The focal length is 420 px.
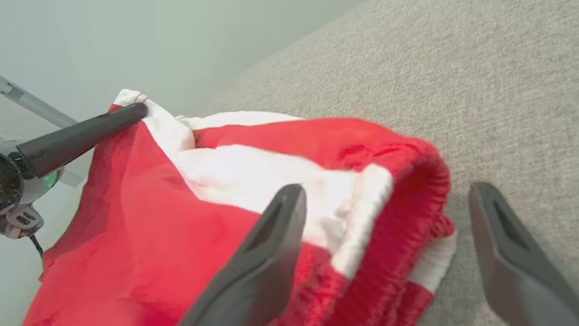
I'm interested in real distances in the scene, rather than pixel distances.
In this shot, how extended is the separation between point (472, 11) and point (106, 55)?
2.410 ft

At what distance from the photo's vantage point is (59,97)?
90.0 centimetres

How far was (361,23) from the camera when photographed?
24.3 centimetres

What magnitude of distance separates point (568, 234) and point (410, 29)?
0.443 feet

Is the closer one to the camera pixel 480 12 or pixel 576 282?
pixel 576 282

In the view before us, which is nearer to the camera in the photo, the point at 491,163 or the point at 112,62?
the point at 491,163

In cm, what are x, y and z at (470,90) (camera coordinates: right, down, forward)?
(6.4, -2.6, 13.9)

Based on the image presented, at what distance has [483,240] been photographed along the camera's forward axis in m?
0.085

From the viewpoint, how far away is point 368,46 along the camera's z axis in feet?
0.704

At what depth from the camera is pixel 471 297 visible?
9.9 cm

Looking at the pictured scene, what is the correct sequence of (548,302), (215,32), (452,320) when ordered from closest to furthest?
(548,302) < (452,320) < (215,32)

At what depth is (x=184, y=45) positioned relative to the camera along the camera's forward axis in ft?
2.356

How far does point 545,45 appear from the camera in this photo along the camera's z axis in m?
0.124

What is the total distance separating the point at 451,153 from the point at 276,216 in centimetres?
6.7

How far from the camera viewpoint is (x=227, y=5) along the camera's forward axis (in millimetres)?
638

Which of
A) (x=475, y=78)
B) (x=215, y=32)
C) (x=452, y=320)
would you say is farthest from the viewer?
(x=215, y=32)

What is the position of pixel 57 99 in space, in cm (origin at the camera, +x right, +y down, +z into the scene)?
(-44.6, -12.4, 90.6)

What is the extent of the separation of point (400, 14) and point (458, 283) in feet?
0.510

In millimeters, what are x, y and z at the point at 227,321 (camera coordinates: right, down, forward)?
(-10, 27, 73)

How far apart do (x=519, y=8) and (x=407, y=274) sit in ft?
0.364

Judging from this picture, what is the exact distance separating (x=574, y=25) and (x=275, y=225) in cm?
11.5

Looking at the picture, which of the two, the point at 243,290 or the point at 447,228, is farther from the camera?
the point at 447,228

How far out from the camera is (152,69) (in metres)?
0.777
